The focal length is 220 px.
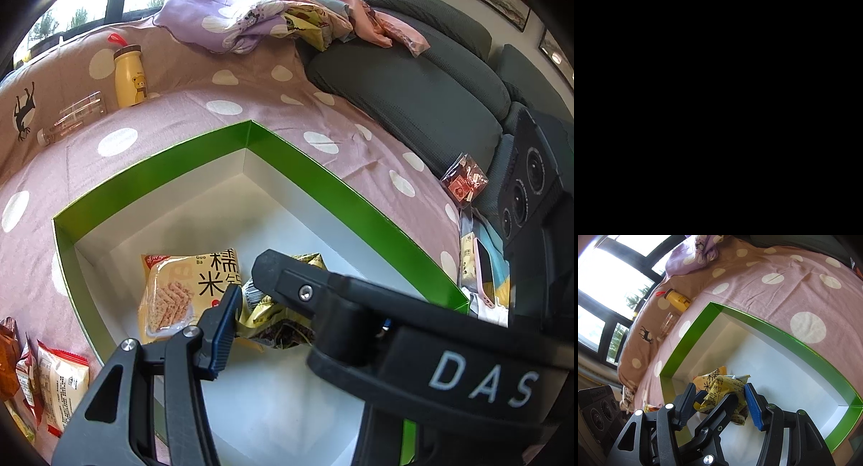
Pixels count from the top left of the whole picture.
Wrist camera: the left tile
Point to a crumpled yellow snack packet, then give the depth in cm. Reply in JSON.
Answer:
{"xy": [266, 316], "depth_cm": 9.9}

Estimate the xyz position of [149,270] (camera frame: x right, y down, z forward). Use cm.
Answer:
(-10.2, 2.6, 13.8)

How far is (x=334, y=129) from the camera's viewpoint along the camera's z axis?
424mm

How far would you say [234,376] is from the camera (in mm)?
133

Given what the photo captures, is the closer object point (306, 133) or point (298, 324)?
point (298, 324)

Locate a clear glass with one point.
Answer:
[72,117]

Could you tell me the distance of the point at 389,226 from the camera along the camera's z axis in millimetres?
163

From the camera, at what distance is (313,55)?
567 mm

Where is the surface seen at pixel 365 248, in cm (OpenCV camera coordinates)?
(7.1, 1.3, 19.3)

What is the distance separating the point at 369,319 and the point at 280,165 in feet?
0.597

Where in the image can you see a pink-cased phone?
[485, 272]

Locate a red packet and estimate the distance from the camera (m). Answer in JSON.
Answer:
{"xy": [464, 178], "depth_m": 0.412}

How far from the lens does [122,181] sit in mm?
127

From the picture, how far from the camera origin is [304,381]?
14.4cm

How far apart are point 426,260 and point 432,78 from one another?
2.173 feet

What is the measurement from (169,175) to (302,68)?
0.644m

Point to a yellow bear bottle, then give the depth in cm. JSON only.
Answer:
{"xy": [129, 78], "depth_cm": 25.7}

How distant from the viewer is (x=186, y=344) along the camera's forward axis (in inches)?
2.56

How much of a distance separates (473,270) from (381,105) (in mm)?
501

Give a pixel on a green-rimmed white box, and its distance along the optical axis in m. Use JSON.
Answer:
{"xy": [323, 171], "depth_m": 0.178}

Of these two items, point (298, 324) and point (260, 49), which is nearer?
point (298, 324)

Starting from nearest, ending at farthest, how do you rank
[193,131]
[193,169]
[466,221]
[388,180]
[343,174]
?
[193,169] < [193,131] < [343,174] < [388,180] < [466,221]

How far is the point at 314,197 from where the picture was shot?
0.200m
